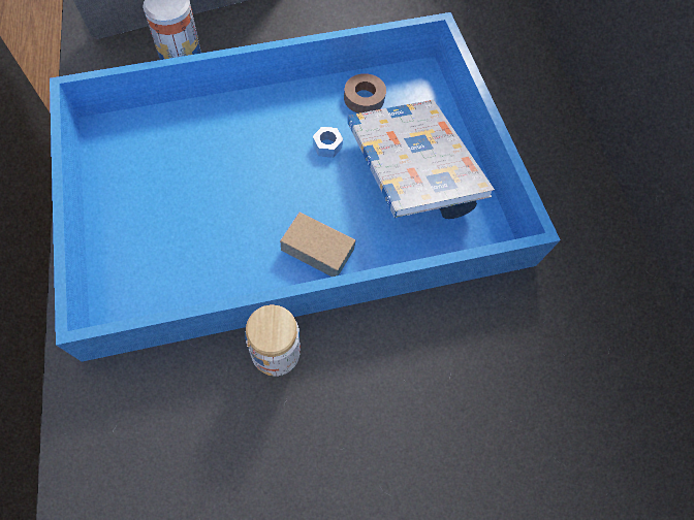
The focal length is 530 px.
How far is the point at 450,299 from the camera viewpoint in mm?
703

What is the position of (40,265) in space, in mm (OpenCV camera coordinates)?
(-742, 14, 1227)

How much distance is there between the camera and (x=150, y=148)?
0.768 metres

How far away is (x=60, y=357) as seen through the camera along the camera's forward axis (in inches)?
24.83

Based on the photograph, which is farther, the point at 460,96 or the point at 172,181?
the point at 460,96

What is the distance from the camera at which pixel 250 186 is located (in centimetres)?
75.1

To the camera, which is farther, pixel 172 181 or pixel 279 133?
pixel 279 133

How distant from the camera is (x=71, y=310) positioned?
59.6 cm

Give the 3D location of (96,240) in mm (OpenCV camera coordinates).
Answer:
(-342, -26, 698)

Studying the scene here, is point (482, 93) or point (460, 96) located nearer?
point (482, 93)

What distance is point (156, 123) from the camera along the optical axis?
2.584ft

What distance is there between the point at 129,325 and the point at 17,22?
6.189 ft

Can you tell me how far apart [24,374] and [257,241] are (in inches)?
28.37

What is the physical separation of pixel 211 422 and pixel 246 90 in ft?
1.663

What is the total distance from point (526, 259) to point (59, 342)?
1.871 feet

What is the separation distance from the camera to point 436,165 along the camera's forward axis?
70.6 cm

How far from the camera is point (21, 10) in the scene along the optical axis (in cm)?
189.8

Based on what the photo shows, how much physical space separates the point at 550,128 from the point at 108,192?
0.664m

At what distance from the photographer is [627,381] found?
2.212 feet

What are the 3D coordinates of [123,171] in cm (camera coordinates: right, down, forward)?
(-32.6, -12.9, 74.7)

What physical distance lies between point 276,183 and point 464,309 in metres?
0.312
